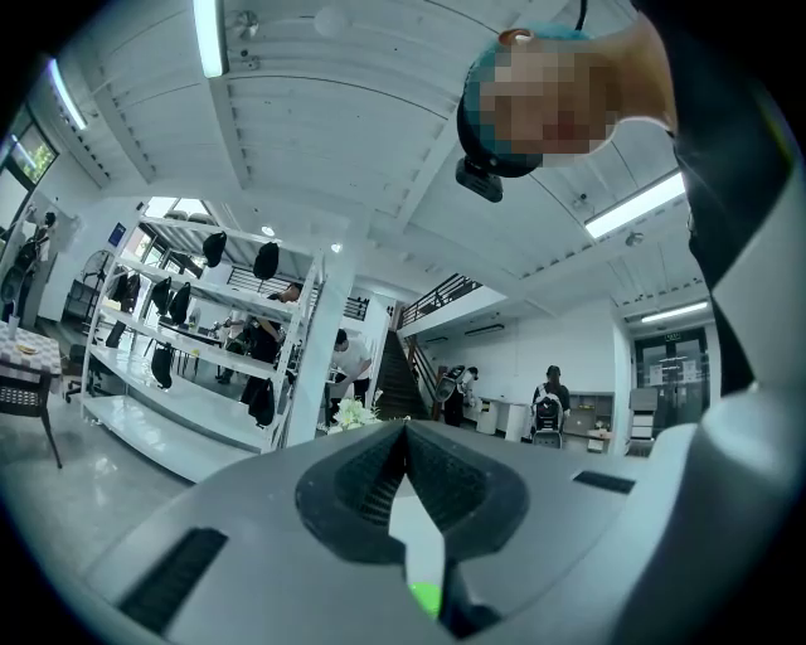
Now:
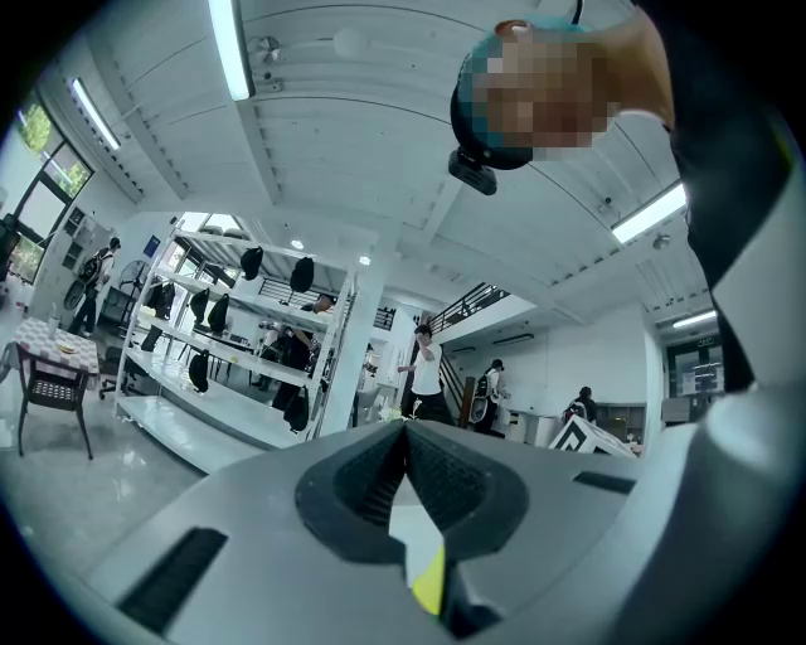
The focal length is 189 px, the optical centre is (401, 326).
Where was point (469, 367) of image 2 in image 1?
[441, 356]
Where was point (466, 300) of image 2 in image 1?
[439, 291]
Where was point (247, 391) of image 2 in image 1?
[215, 386]
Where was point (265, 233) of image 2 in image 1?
[234, 219]
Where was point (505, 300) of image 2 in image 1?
[477, 291]
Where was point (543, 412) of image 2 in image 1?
[513, 400]
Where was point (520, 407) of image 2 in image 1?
[491, 395]
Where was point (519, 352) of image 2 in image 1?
[490, 342]
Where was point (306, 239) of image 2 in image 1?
[277, 226]
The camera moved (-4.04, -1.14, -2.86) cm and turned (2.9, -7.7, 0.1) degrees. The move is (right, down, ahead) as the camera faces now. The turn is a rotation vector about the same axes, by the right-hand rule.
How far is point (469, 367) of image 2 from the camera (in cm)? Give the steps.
Match in image 1: (441, 356)
Lens distortion: small
With the camera's turn undone = (441, 356) rotated by (-2.9, 7.7, -0.1) degrees = (469, 367)
Shift in x = 469 - 469 = 0 px, too small to triangulate
Depth: about 552.0 cm
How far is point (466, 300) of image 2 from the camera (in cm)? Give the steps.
Match in image 1: (439, 291)
Lens distortion: small
With the camera's turn undone = (439, 291) rotated by (-2.9, 7.7, -0.1) degrees = (466, 300)
Shift in x = 466 - 466 = 0 px, too small to triangulate
Depth: about 491.2 cm
